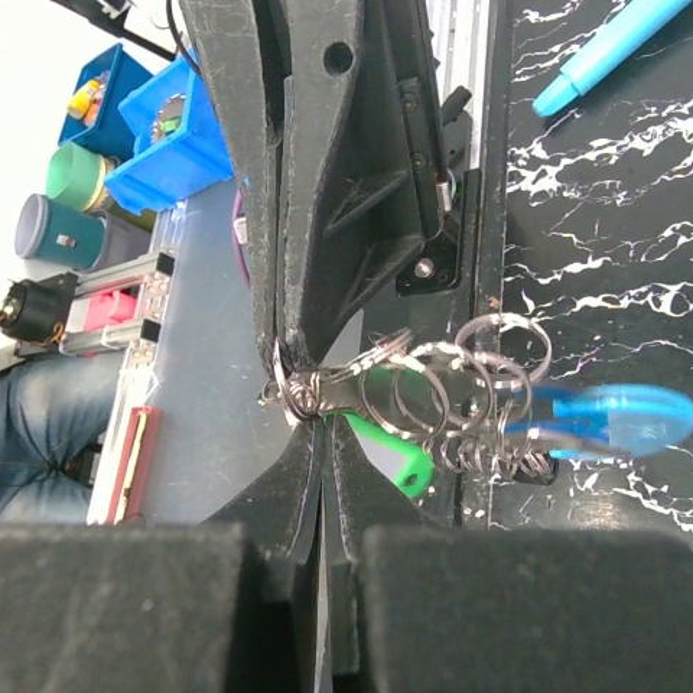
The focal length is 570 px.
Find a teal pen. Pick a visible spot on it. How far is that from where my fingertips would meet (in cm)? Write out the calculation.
Where the fingertips would meet: at (325, 427), depth ~ 14.9 cm
Teal pen: at (630, 35), depth ~ 47.0 cm
Ahead = object depth - fingertip depth = 47.0 - 14.9 = 32.1 cm
Right of the fingertips ~ 25.3 cm
Down from the fingertips ~ -28.6 cm
Total distance = sqrt(ahead**2 + right**2 + down**2) = sqrt(32.1**2 + 25.3**2 + (-28.6)**2) = 49.9 cm
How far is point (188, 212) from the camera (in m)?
0.90
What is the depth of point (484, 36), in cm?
60.5
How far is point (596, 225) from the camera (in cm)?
46.9
